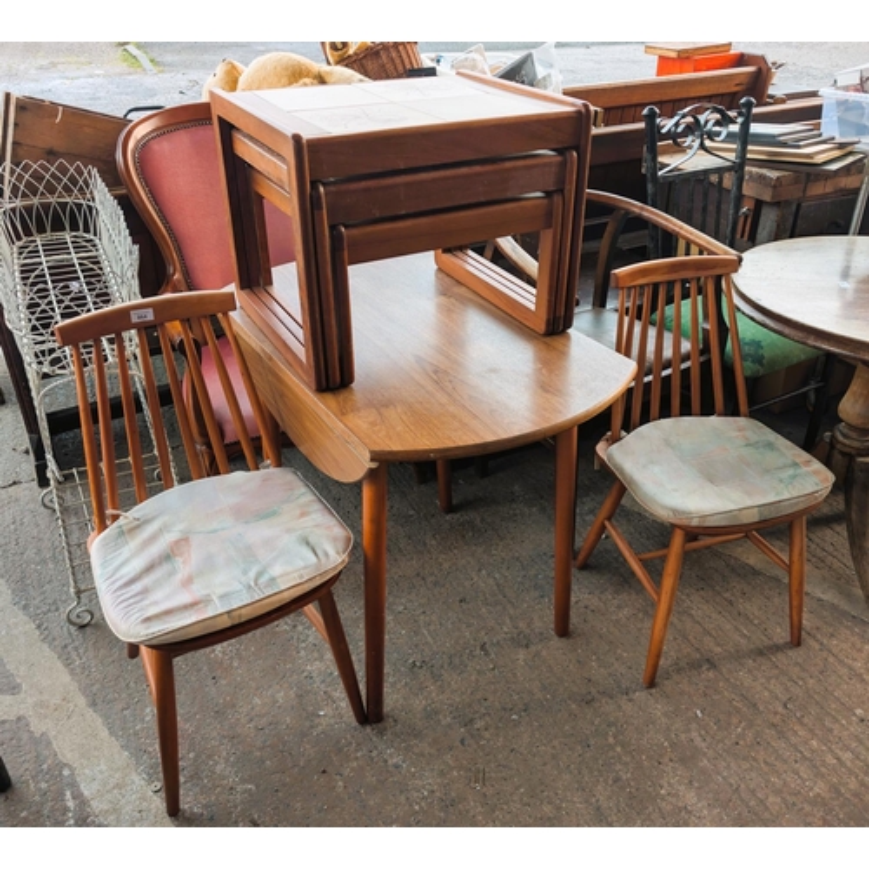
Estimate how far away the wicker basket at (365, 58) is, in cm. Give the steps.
Endpoints: (325, 60), (422, 60)
Actual size ~ 38.5 cm
Apparent size = 422 - 325 = 97 px
Focal length ~ 780 px
Distance = focal length * actual size / apparent size = 780 * 38.5 / 97 = 309.6 cm
